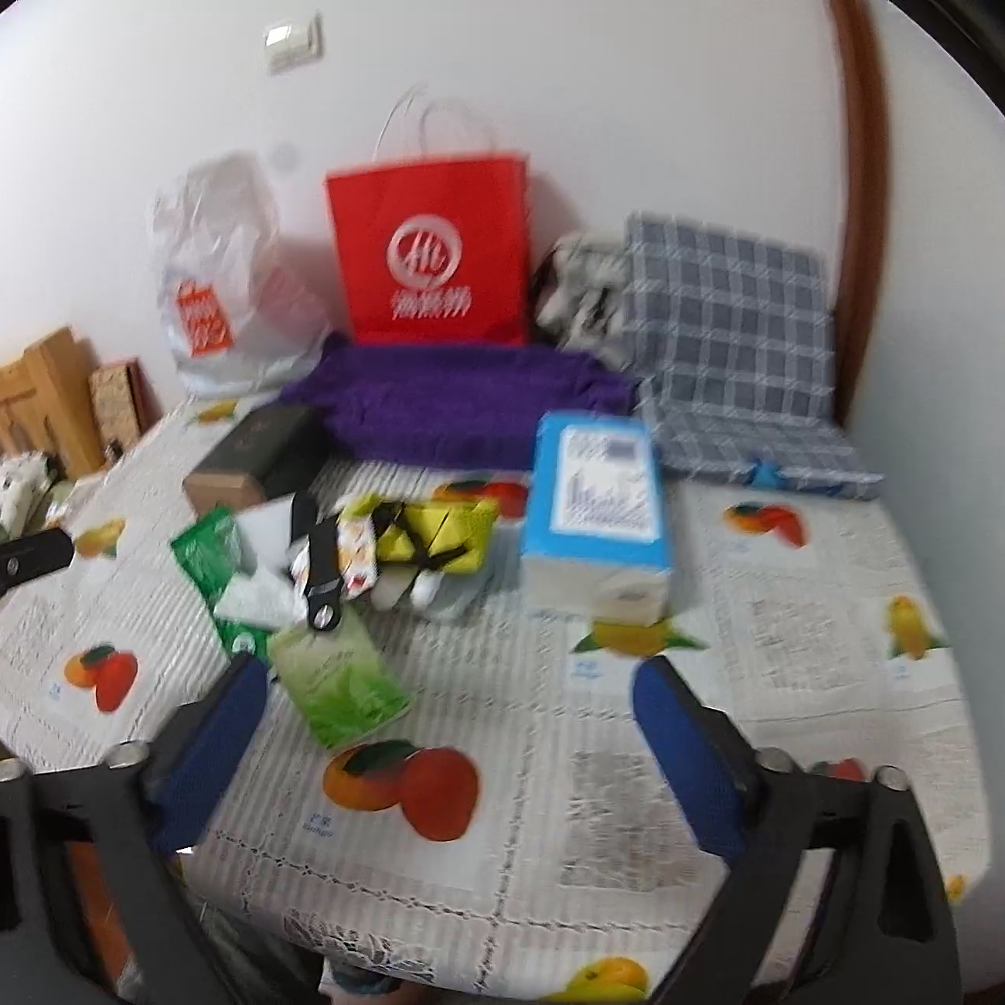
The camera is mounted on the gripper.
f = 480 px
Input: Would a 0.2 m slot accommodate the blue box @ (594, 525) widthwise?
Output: yes
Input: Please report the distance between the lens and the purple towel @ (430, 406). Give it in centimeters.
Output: About 50.9 cm from the camera.
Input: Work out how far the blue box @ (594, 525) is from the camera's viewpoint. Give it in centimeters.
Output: 27.8 cm from the camera.
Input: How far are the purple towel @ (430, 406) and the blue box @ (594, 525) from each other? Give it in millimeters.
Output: That's roughly 286 mm.
